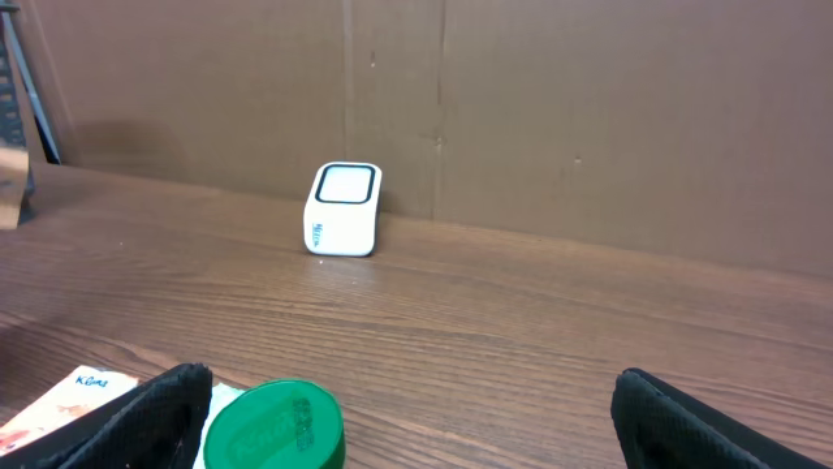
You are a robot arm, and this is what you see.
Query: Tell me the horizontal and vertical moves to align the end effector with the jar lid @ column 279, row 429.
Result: left by 2.6 inches; down by 4.0 inches
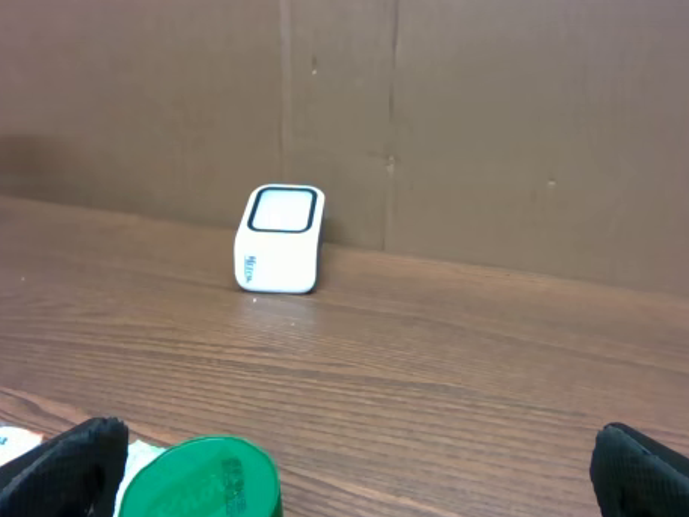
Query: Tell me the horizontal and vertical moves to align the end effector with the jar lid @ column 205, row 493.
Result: left by 2.6 inches; down by 4.0 inches
